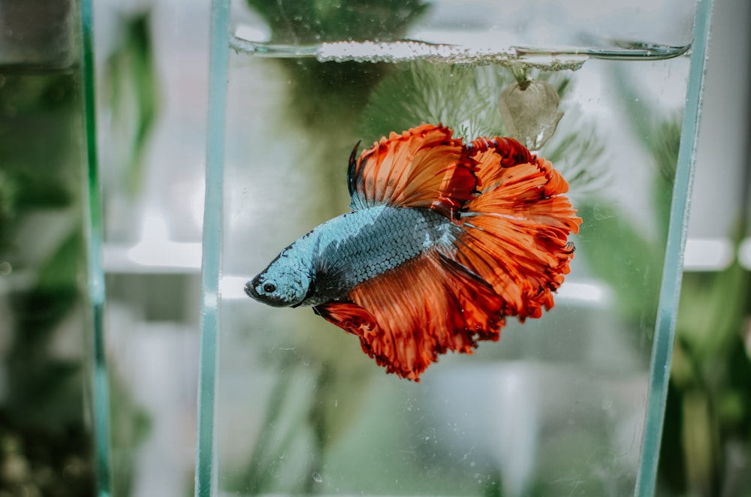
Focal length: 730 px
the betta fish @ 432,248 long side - 6.0cm.
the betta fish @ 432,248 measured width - 4.3cm.
